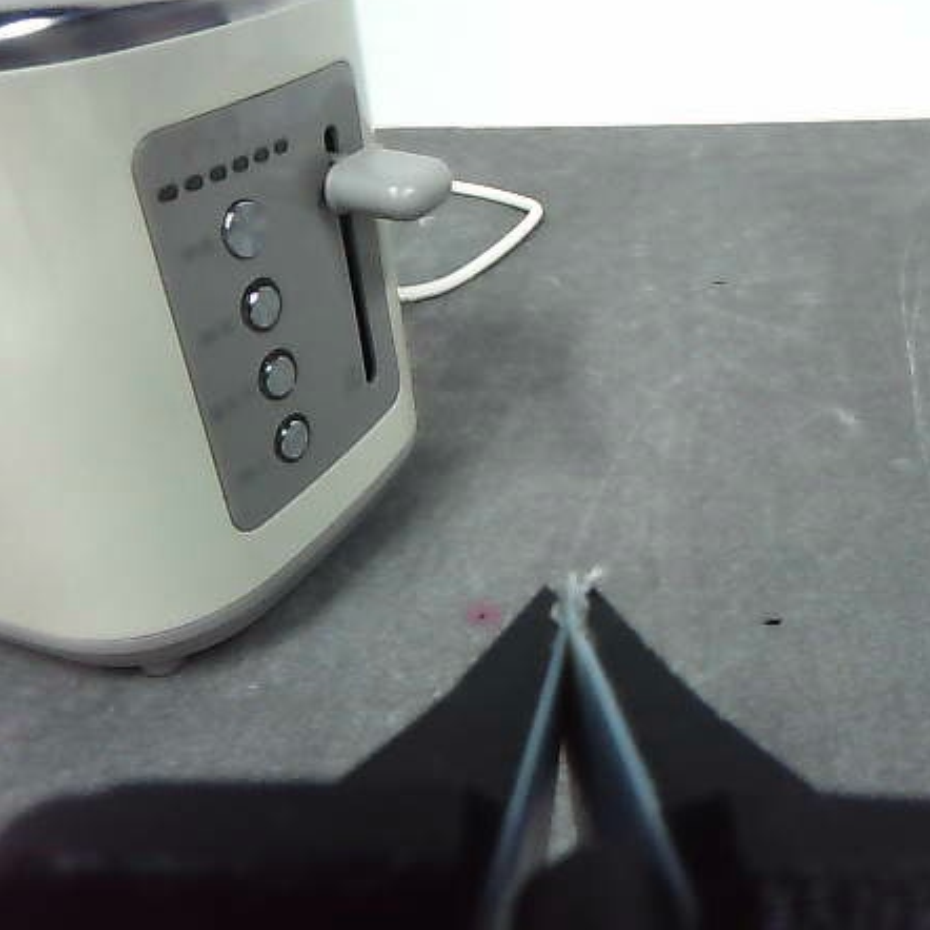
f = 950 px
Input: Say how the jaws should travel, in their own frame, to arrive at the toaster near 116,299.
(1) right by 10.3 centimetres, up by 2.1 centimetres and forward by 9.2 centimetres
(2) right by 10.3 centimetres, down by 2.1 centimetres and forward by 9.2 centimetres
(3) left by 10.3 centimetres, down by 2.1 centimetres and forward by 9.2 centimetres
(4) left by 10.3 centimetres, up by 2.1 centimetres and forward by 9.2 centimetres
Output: 4
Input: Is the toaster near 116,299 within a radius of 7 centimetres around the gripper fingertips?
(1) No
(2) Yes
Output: 1
